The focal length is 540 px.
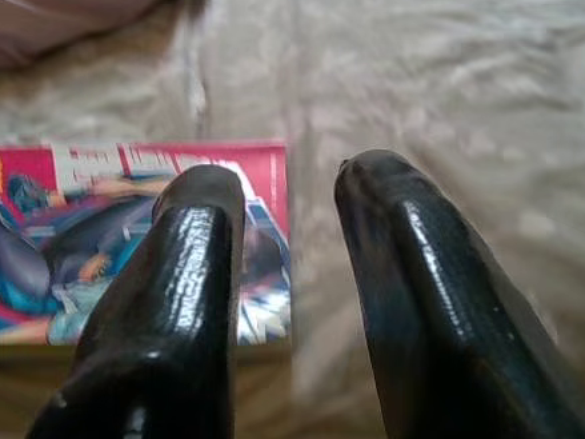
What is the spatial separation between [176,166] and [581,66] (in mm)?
304

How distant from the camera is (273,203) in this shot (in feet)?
0.977

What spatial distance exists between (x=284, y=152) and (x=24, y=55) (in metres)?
0.220

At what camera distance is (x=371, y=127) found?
0.349 metres

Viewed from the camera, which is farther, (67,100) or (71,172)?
(67,100)

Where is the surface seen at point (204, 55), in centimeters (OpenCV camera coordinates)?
(-6.8, -12.6, 39.9)

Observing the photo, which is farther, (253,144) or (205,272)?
(253,144)

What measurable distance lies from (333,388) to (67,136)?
0.229m

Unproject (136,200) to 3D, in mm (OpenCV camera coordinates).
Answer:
(-87, -11, 296)

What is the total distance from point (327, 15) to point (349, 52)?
0.189 feet

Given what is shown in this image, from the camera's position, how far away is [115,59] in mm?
396

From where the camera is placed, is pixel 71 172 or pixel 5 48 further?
pixel 5 48

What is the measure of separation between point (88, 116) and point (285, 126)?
134mm

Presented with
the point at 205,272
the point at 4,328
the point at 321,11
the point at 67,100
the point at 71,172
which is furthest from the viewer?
the point at 321,11

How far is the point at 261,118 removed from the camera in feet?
1.164

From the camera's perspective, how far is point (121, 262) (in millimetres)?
267

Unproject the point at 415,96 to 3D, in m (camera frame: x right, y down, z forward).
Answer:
(0.086, -0.087, 0.369)

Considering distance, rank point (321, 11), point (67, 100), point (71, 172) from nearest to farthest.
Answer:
point (71, 172), point (67, 100), point (321, 11)

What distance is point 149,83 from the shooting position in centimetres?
37.8

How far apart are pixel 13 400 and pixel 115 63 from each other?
25.1cm

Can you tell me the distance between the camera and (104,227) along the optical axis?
0.282 metres

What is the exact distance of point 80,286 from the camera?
25.7cm

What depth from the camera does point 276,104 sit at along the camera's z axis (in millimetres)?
363
